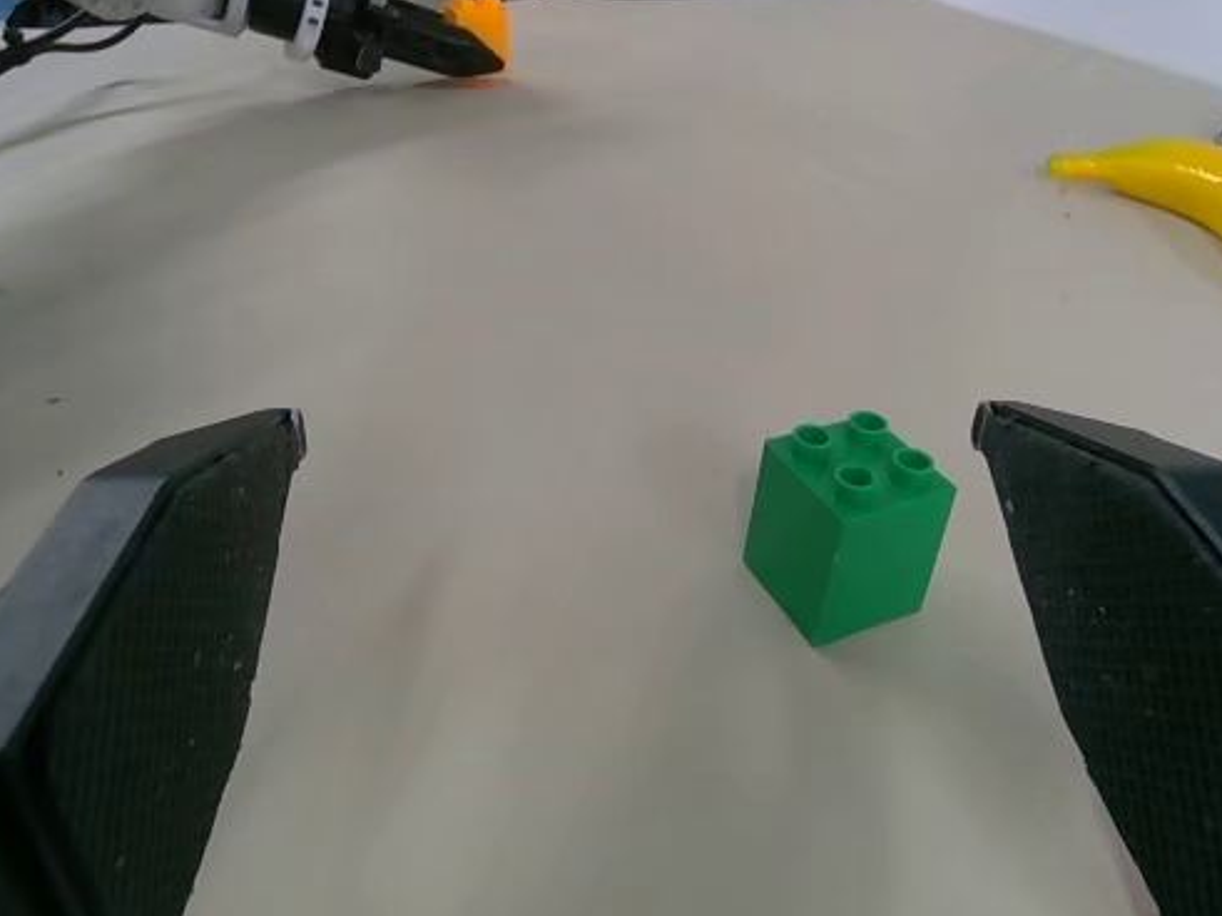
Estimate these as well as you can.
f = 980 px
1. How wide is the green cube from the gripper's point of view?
1.7 inches
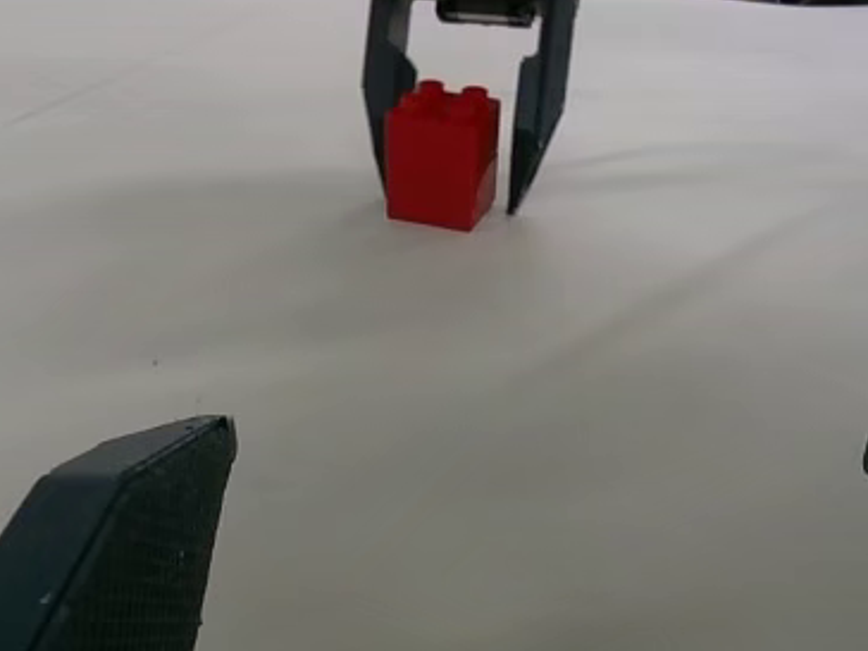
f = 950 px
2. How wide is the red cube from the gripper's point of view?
1.5 inches
